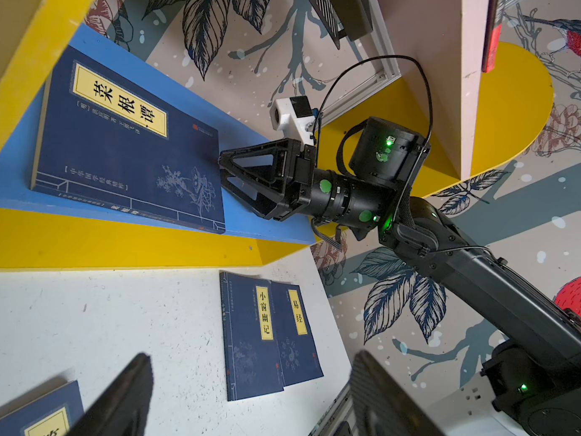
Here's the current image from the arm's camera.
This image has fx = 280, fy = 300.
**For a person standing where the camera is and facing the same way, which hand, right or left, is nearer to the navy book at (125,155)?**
left

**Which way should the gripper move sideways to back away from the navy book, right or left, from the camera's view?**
right

